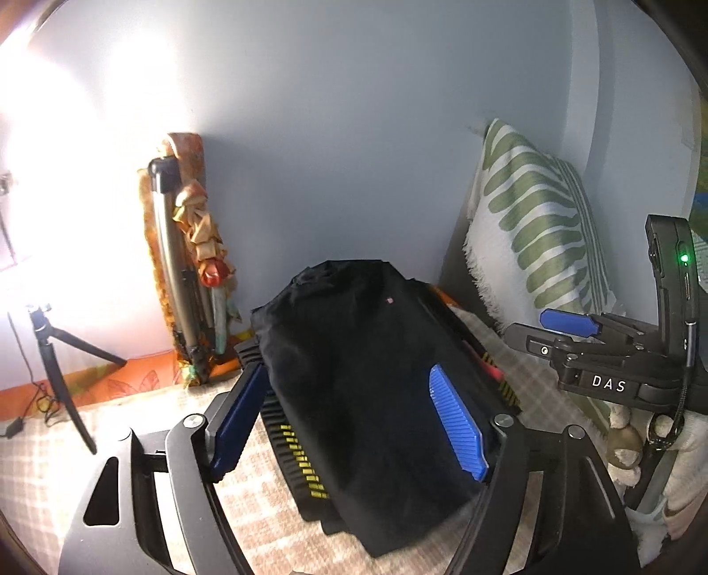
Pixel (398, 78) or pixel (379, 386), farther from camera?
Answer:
pixel (398, 78)
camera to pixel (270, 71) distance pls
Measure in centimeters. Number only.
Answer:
23.6
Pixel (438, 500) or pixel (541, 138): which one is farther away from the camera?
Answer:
pixel (541, 138)
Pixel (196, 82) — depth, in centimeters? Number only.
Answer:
20.0
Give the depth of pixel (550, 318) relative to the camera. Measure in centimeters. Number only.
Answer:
19.8
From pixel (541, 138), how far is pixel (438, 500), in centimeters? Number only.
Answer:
88.8
